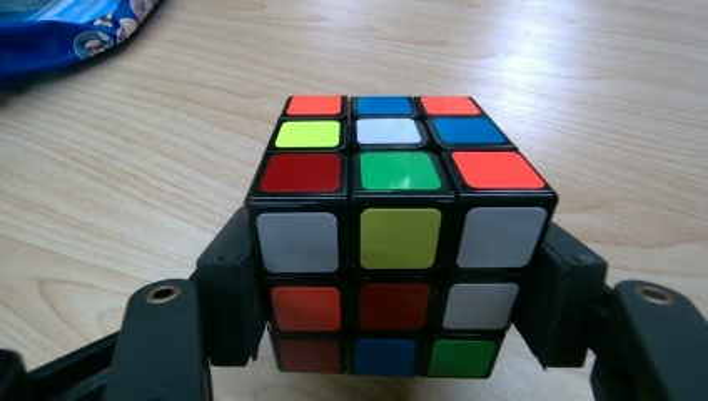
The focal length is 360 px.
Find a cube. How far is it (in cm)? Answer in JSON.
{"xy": [399, 243], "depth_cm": 6.8}
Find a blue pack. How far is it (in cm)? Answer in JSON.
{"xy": [75, 29], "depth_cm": 21.1}
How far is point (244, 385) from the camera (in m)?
0.119
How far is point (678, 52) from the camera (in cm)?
22.8
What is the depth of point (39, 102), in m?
0.204
